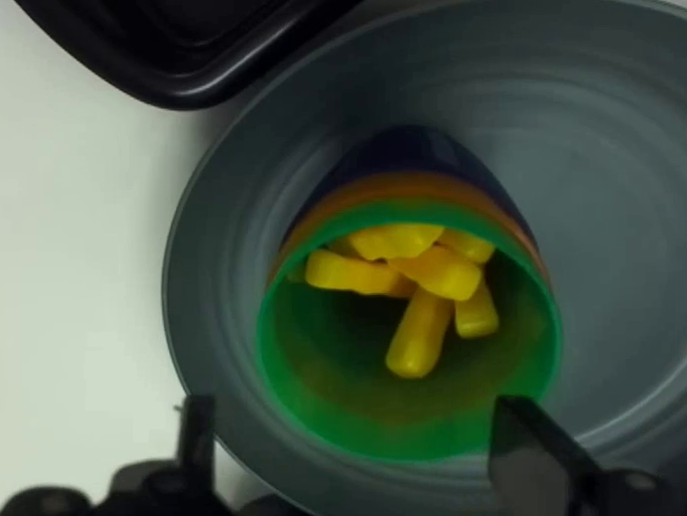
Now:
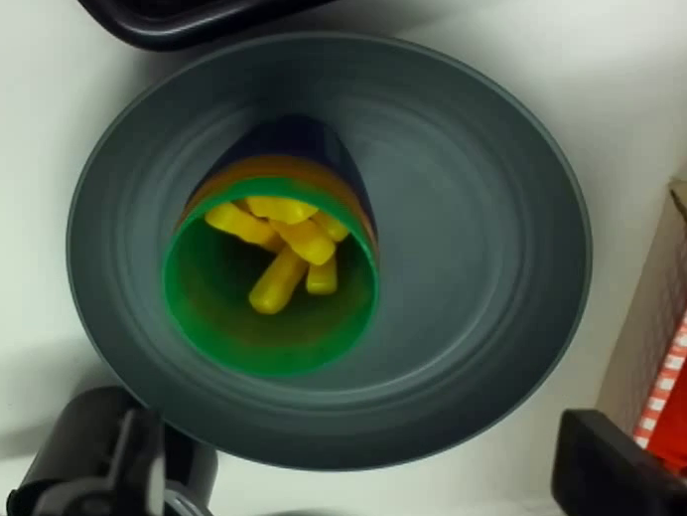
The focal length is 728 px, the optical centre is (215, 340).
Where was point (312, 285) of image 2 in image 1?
[464, 328]
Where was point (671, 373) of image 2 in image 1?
out of view
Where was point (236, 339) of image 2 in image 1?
[384, 421]
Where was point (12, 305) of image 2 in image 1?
[141, 429]
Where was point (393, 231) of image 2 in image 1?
[561, 234]
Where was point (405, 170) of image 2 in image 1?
[555, 154]
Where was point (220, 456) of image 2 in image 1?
out of view
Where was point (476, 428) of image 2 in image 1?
out of view
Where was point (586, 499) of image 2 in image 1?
on the gripper
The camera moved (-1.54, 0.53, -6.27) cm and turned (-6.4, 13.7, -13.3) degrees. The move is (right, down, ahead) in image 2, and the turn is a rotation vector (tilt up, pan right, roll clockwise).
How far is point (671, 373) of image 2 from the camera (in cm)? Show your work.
Match in image 1: out of view, so can't triangulate
Estimated depth ≈ 27.8 cm
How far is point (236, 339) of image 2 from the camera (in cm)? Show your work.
Match in image 1: (384, 421)
Lens distortion: small
With the camera's turn undone = (384, 421) rotated by (6.4, -13.7, 13.3) degrees = (195, 354)
Parallax in x = 195 - 236 = -41 px
Pixels from centre = 195 - 215 = -20 px
Depth = (focal length · move right - pixels from centre · move ahead) / parallax = (728 · (-1.54) - (-20) · (-6.27)) / (-41) = (-1121.12 - 125.4) / (-41) = -1246.52 / (-41) = 30.4 cm
